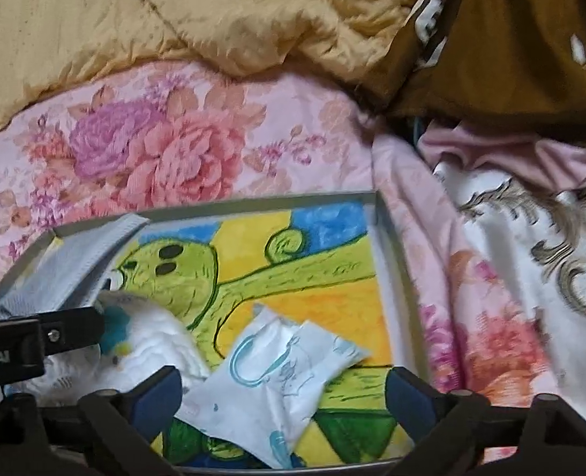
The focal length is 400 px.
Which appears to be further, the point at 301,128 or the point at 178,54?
the point at 178,54

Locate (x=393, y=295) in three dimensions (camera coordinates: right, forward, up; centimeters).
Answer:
(7.0, 26.7, -3.9)

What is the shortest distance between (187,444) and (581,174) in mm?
327

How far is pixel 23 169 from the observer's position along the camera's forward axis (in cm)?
43.8

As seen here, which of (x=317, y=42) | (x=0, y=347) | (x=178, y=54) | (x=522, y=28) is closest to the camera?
(x=0, y=347)

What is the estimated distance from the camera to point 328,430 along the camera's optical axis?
189mm

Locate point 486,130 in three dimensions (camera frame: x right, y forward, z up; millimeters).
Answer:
(169, 313, 97)

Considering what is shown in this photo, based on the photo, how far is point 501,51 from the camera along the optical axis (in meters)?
0.280

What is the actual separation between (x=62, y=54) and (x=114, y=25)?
0.091 m

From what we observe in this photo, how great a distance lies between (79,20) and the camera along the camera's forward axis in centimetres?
51.3

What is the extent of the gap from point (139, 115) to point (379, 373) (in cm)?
42.4

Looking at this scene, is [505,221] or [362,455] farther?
[505,221]

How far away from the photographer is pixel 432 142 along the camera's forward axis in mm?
359

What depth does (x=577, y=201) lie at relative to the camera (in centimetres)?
25.3

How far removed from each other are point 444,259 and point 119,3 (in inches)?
24.93

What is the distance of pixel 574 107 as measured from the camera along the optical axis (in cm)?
23.4

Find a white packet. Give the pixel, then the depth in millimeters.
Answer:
(279, 387), 178 millimeters

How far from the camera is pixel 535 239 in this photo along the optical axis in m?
0.271
